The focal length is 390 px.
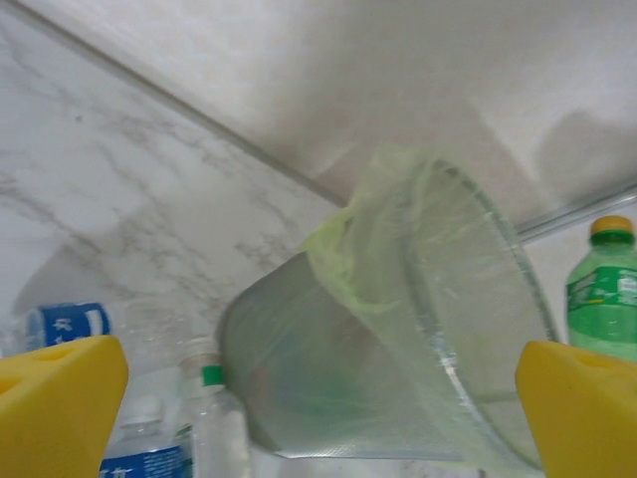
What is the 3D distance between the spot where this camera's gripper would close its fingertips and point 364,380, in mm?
201

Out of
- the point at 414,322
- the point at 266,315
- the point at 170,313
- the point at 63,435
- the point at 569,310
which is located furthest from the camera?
the point at 170,313

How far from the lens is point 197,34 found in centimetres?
48.1

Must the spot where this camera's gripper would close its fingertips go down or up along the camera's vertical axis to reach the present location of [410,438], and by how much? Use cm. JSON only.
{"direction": "down", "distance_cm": 11.9}

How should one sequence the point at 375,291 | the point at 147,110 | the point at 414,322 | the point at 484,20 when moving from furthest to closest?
the point at 147,110, the point at 484,20, the point at 375,291, the point at 414,322

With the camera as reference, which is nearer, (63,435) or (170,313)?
(63,435)

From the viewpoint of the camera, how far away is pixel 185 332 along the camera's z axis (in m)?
0.42

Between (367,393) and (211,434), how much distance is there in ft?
0.52

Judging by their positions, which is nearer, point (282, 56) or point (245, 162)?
point (282, 56)

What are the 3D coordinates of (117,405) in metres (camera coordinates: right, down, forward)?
(-0.049, 0.041, 0.095)

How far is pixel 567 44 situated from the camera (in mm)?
489

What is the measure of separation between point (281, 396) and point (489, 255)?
0.896ft

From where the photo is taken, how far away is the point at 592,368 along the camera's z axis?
0.248 feet

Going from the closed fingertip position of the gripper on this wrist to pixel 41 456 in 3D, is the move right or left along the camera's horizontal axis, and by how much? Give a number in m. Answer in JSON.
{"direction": "left", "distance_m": 0.050}

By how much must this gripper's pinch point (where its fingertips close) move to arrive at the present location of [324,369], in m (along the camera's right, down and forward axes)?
(0.005, 0.075, 0.212)

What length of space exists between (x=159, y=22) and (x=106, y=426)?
50.7 cm

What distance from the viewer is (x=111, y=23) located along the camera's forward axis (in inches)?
18.51

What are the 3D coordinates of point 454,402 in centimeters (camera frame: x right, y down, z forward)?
(8.1, 9.7, 22.8)

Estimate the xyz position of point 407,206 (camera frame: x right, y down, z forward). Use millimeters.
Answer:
(59, -20, 254)

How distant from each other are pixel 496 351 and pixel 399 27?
39.4cm

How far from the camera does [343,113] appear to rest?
1.928 ft

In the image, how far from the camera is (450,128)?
0.61 meters

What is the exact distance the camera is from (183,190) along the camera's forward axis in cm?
49.4

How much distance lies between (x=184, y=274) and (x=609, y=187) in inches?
30.76

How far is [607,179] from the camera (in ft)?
2.36

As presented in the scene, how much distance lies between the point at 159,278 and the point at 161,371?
9.9cm

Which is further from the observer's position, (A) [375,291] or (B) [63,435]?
(A) [375,291]
